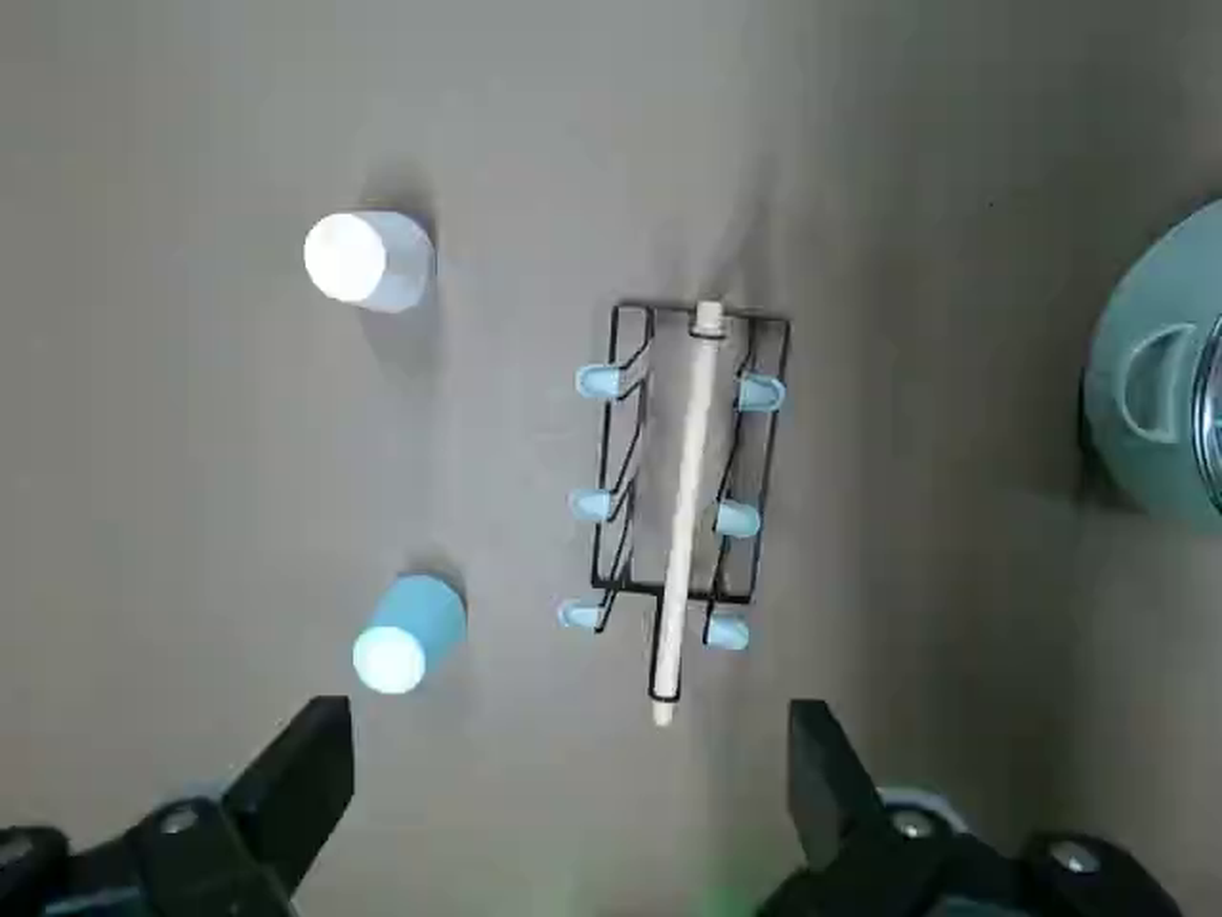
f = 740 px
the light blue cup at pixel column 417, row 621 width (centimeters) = 7
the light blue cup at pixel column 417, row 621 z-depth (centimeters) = 55
